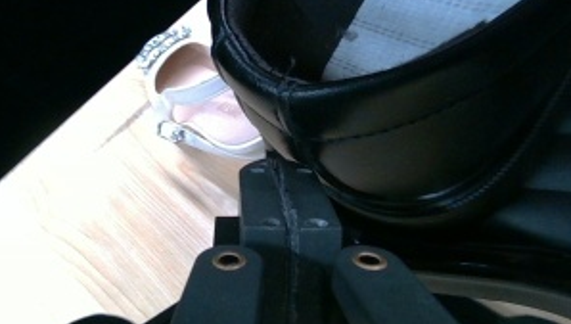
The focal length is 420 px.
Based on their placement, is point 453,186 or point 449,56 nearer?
point 449,56

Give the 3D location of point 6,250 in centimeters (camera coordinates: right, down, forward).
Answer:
(-24.1, 7.6, 33.4)

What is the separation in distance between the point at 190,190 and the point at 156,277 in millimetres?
71

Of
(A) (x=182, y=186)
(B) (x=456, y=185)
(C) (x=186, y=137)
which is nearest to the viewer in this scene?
(B) (x=456, y=185)

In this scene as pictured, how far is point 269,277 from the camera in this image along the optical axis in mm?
83

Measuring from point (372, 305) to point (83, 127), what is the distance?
405 mm

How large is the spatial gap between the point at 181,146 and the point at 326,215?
0.929 feet

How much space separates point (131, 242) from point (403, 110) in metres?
0.270

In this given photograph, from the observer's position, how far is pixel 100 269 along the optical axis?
29.9 centimetres

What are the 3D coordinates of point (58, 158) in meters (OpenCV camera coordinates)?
(-0.222, -0.004, 0.385)

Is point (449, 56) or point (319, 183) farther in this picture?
point (319, 183)

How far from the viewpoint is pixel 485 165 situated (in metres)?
0.107

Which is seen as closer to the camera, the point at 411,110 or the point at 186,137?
the point at 411,110

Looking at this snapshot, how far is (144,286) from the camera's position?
0.281 meters

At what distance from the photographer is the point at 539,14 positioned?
0.082m

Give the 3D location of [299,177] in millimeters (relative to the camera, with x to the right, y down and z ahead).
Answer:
(3, 4, 108)

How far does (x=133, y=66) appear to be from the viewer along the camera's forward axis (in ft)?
1.438

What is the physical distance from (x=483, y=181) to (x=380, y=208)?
26mm

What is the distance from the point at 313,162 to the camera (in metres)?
0.109

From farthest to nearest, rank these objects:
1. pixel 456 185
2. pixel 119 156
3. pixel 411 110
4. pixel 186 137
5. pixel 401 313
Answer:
pixel 119 156 > pixel 186 137 > pixel 456 185 > pixel 411 110 > pixel 401 313

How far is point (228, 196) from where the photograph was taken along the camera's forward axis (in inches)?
12.12

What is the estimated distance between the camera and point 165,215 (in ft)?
1.027

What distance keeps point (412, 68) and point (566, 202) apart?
6.3cm
